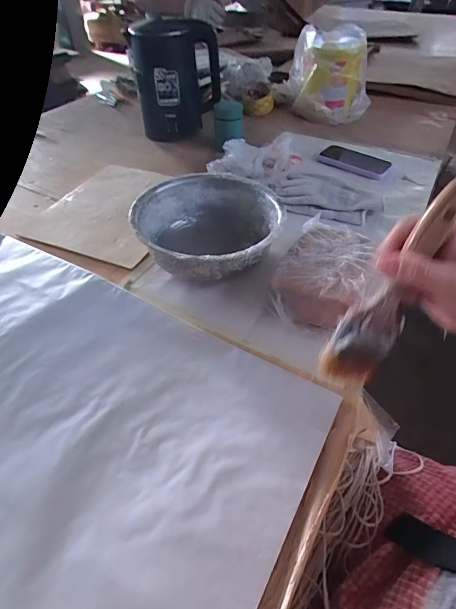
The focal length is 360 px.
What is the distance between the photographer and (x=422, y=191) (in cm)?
70.1

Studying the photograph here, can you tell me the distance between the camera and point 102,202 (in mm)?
681

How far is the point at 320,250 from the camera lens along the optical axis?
482 mm

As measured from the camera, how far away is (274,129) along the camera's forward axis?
986 mm

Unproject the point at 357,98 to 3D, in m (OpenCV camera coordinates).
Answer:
(0.348, -0.553, 0.962)

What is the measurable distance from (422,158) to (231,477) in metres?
0.811

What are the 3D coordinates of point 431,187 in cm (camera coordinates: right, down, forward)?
(41.0, -23.5, 71.8)

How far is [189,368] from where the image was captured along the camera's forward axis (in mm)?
415

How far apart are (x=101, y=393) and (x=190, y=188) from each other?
367 millimetres

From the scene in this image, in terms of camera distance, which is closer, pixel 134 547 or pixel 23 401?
pixel 134 547

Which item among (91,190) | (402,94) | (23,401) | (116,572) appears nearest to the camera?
(116,572)

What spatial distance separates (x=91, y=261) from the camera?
55.9cm

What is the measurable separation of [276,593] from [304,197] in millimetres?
565

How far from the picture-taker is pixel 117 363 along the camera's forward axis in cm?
41.5

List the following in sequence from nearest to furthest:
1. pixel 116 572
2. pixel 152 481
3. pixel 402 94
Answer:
pixel 116 572 → pixel 152 481 → pixel 402 94

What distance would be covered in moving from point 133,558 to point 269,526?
0.112 meters

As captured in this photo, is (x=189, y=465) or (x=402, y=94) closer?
(x=189, y=465)

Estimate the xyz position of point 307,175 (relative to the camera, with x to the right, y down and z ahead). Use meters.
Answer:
(0.153, -0.247, 0.689)

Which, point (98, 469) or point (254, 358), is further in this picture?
point (254, 358)

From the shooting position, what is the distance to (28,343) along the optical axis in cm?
42.3

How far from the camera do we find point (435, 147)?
0.956 metres

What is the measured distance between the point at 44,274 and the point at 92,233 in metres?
0.138

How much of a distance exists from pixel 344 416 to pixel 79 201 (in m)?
0.605
